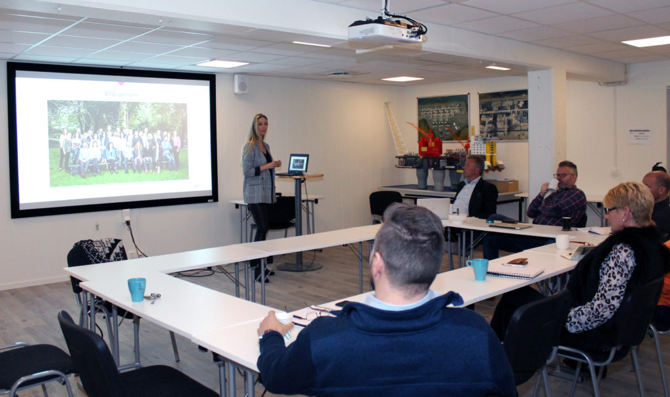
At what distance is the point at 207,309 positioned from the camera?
259cm

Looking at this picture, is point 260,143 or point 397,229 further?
point 260,143

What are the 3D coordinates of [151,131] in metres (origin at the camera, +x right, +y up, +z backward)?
(-2.23, 0.82, -6.87)

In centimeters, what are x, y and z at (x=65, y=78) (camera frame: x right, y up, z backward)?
(-294, 131, -616)

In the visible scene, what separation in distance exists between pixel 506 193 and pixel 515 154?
69cm

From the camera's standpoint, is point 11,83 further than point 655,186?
Yes

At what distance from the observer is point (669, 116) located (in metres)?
7.03

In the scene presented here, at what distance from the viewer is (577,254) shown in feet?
12.2

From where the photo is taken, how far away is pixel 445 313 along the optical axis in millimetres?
1442

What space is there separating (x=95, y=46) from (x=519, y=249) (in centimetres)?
424

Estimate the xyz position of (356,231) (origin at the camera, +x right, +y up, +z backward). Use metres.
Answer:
(0.18, -0.28, -4.92)

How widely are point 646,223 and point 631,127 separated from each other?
5197mm

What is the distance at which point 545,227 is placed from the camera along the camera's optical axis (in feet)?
16.0

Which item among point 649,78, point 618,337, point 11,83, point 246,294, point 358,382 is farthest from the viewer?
point 649,78

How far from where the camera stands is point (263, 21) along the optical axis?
379cm

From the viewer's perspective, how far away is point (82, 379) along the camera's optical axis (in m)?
2.12

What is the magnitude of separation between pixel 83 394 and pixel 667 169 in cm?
695

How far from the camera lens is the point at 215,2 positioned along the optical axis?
3559 mm

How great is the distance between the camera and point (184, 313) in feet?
8.30

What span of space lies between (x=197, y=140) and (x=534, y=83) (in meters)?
4.11

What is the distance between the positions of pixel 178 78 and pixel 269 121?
138 centimetres

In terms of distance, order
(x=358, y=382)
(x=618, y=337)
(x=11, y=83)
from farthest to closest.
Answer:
1. (x=11, y=83)
2. (x=618, y=337)
3. (x=358, y=382)

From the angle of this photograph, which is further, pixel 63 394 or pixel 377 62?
pixel 377 62
